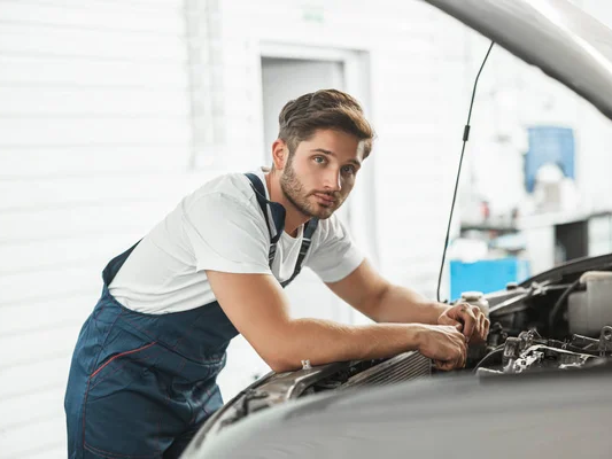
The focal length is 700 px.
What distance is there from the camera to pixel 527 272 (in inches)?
265

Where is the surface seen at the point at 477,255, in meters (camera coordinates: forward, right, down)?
(7.08, 1.74, 0.26)

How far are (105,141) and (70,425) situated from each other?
2227 millimetres

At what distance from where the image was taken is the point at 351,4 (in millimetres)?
5748

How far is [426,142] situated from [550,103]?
442 cm

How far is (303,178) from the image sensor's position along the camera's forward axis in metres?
2.22

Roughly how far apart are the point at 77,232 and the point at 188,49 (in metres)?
1.42

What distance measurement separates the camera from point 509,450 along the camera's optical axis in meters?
1.23

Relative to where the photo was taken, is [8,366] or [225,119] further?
[225,119]

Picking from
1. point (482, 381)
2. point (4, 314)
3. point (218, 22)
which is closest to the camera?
point (482, 381)

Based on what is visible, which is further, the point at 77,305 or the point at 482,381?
the point at 77,305

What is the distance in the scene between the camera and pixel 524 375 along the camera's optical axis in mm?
1259

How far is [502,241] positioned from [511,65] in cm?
319

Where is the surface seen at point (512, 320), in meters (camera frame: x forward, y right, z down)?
(2.64, 0.78, 0.35)

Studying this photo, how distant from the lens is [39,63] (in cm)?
383

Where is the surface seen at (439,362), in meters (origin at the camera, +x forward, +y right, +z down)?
(2.05, 0.39, 0.39)

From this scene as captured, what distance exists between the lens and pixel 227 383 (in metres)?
4.82

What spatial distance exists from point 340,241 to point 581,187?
30.3 ft

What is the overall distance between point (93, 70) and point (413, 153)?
3351 millimetres

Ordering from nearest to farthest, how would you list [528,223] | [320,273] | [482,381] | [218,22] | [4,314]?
1. [482,381]
2. [320,273]
3. [4,314]
4. [218,22]
5. [528,223]

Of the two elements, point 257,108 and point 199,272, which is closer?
point 199,272

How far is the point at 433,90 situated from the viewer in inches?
263

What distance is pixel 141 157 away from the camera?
4321mm
